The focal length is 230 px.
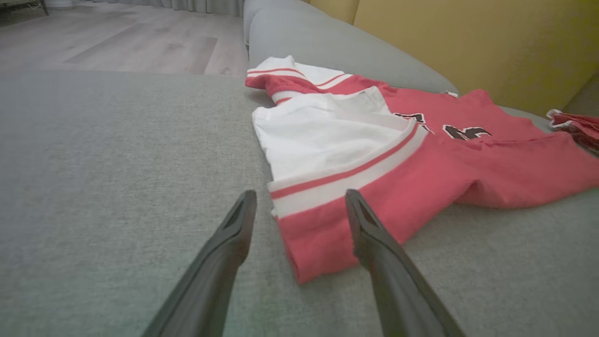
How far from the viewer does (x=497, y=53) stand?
22.75 inches

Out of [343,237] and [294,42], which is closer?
[343,237]

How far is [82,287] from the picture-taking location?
0.09 metres

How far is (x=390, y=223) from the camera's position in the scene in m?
0.13

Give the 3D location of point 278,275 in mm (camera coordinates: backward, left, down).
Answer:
(-109, 10, 47)

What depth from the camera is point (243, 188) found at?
0.14 metres

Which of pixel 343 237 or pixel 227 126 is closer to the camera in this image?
pixel 343 237

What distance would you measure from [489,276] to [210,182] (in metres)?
0.17

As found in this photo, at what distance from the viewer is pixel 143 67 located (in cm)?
122.9

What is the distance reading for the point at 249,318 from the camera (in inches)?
3.75

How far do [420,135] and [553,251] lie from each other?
0.400 feet

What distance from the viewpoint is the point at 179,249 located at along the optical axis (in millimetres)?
110

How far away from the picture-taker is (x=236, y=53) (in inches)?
66.14

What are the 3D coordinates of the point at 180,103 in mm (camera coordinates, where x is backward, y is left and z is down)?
(-215, 113, -71)

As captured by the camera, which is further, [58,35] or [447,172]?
[58,35]

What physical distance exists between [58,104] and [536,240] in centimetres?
39.5

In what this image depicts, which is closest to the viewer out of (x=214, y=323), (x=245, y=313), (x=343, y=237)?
(x=214, y=323)

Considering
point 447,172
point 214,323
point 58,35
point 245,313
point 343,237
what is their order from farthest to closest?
point 58,35, point 447,172, point 343,237, point 245,313, point 214,323

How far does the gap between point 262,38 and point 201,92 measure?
0.64 metres

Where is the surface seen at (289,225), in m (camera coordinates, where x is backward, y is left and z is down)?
(-0.111, 0.005, 0.023)

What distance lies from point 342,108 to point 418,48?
895 millimetres

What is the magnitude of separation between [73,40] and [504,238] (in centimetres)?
226.6

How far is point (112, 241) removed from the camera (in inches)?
4.22
